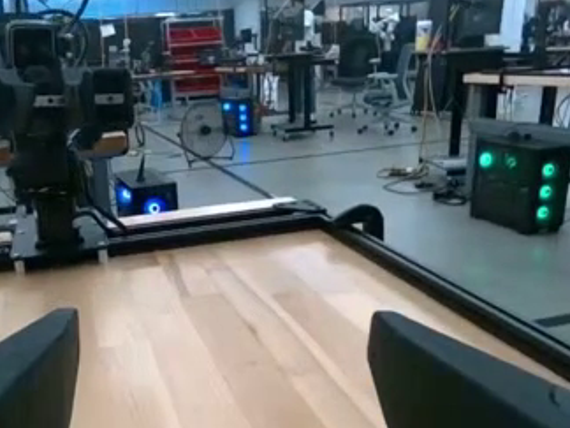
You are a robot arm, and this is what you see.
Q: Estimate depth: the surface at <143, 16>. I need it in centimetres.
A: About 475.0 centimetres
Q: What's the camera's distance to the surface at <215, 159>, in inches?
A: About 190.3 inches
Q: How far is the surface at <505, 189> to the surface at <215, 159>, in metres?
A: About 2.265 metres
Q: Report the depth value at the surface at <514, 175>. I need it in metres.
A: About 3.457 metres
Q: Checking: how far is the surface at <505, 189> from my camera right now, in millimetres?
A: About 3531 millimetres
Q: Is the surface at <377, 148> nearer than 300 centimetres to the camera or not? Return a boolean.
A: False
